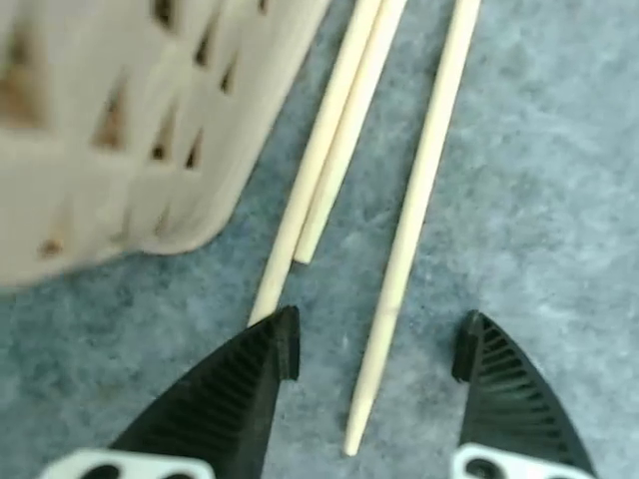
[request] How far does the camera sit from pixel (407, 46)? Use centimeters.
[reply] about 12.1 centimeters
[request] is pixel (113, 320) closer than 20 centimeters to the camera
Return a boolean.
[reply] true
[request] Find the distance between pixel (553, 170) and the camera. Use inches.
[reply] about 4.7 inches
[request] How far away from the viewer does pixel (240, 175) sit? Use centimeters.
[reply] about 12.7 centimeters
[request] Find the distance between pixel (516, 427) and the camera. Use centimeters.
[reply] about 8.4 centimeters
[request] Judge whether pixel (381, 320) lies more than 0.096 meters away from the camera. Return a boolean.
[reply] true
